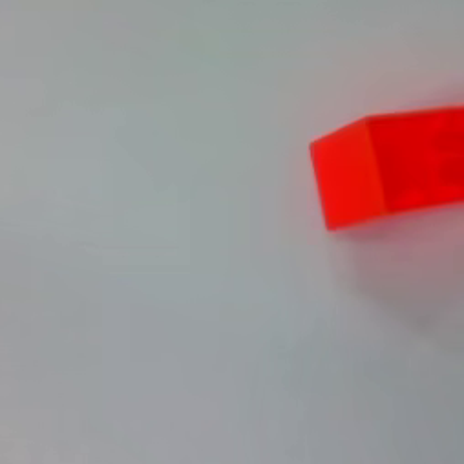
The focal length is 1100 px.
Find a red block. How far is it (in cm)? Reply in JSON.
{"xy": [422, 165], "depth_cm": 17.7}
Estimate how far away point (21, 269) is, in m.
0.19
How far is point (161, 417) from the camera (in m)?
0.19
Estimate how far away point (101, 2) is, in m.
0.20
